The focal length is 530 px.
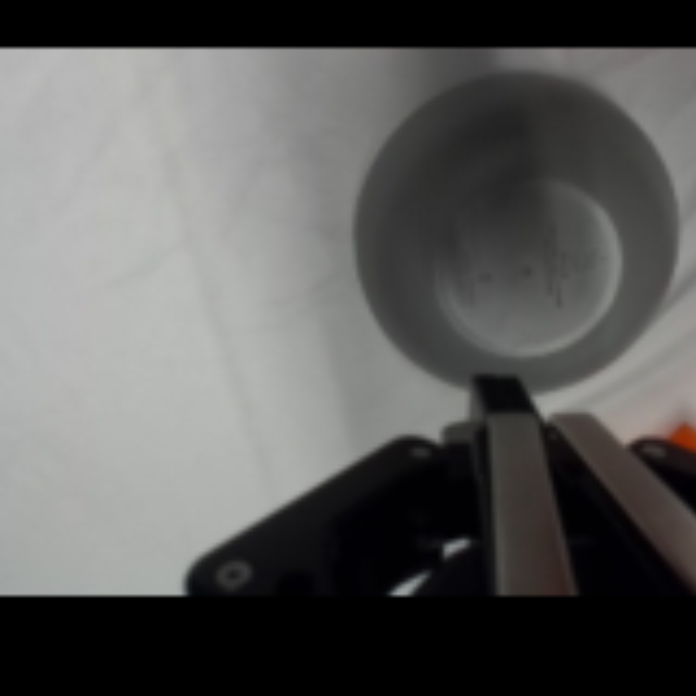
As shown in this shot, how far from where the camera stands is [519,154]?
0.745 ft

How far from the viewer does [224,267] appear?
0.32m

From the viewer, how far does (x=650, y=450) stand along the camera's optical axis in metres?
0.10

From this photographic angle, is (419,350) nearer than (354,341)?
Yes

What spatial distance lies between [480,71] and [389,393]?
193mm

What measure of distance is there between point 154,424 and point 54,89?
20.8cm

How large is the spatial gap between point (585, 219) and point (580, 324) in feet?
0.16

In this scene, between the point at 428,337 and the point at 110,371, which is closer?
the point at 428,337

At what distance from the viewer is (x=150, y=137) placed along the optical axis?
0.30 metres

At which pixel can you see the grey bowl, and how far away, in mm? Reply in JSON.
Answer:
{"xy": [519, 228], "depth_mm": 229}

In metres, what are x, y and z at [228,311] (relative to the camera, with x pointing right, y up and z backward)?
(-0.073, 0.023, -0.331)

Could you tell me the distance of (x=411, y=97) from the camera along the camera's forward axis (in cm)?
27.2

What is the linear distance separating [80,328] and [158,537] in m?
0.16

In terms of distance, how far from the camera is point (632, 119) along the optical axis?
0.853 ft

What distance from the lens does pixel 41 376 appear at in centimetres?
36.6

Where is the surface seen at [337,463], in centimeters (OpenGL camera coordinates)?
(-0.7, -7.8, -36.1)

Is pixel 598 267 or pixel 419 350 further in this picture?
pixel 419 350

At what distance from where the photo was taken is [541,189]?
8.86 inches
